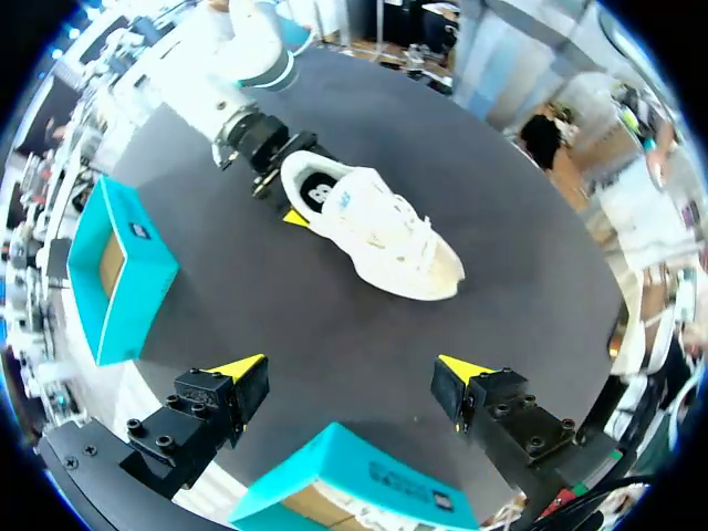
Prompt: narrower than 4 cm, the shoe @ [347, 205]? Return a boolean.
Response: False

